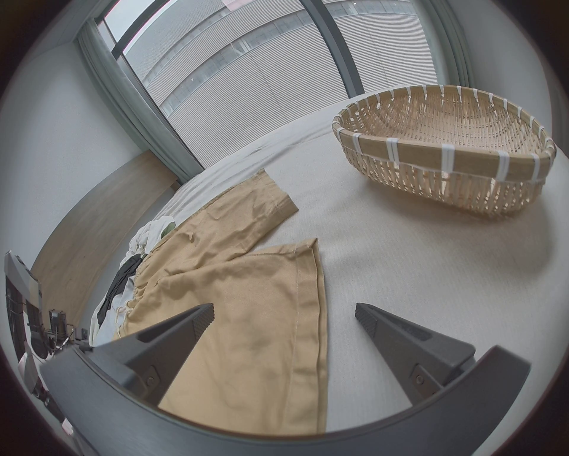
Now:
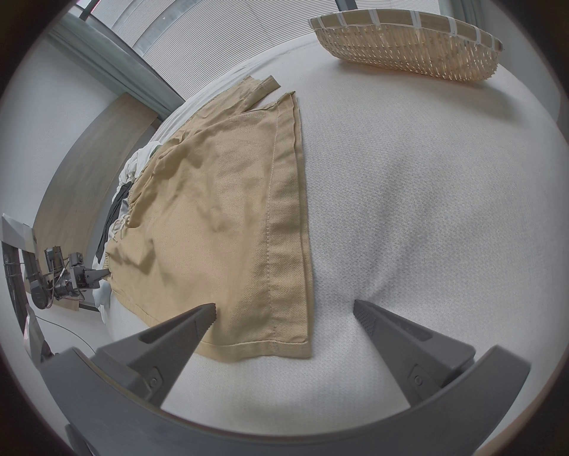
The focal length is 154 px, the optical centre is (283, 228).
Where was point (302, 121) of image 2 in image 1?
[328, 307]
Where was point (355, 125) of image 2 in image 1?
hidden
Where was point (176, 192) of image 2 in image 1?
hidden
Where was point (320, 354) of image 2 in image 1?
moved
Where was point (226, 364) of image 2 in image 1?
out of view
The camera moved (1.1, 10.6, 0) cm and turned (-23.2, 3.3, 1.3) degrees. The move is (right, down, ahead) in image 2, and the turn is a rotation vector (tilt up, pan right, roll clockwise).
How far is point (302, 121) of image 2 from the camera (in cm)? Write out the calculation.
Same point in image 1: (328, 307)
Lens distortion: too large to triangulate
Estimated depth ≈ 11.9 cm
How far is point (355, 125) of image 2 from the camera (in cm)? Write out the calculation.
Same point in image 1: hidden, so can't triangulate
Estimated depth ≈ 9.1 cm
